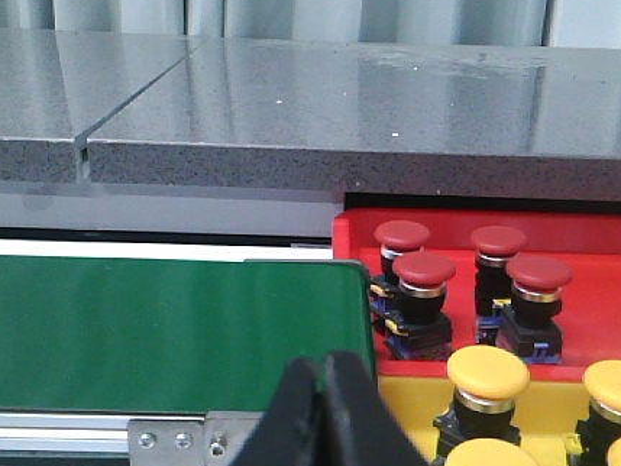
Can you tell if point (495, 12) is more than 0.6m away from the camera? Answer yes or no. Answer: Yes.
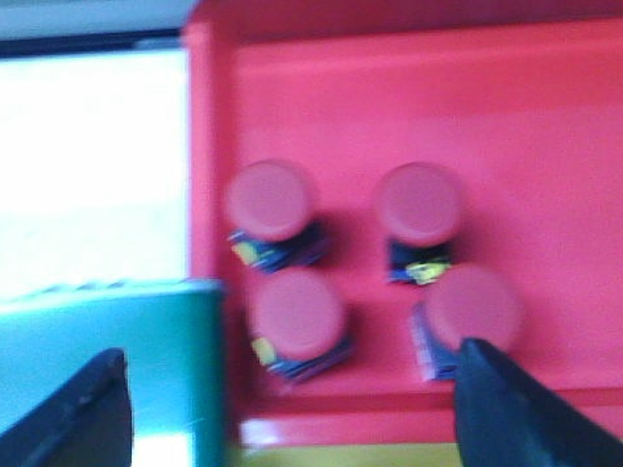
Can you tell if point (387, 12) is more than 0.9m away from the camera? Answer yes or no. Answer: No.
